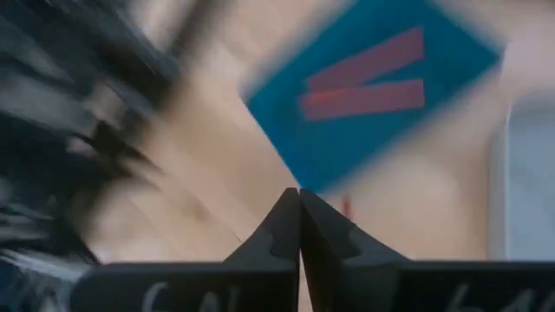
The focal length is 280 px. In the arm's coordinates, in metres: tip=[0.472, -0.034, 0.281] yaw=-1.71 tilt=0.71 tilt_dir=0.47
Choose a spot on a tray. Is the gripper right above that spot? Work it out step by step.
Tray: at (531, 191)
Where the gripper would land: (385, 210)
Error right in the image: about 0.152 m
Error up in the image: about 0.019 m
Image right, in the arm's axes = (cos(yaw), sin(yaw)) = (cos(-1.71), sin(-1.71)) = (-0.139, -0.990)
Image up, in the arm's axes = (-sin(yaw), cos(yaw)) = (0.990, -0.139)
Move = error right * image right + error up * image up = 0.152 * (-0.139, -0.990) + 0.019 * (0.990, -0.139) = (-0.002, -0.153) m
New position = tip + move = (0.472, -0.034) + (-0.002, -0.153) = (0.470, -0.187) m
Length of the move = sqrt((-0.002)^2 + (-0.153)^2) = 0.153 m
Lined up (within 0.02 m)? 0.153 >= 0.02, so no
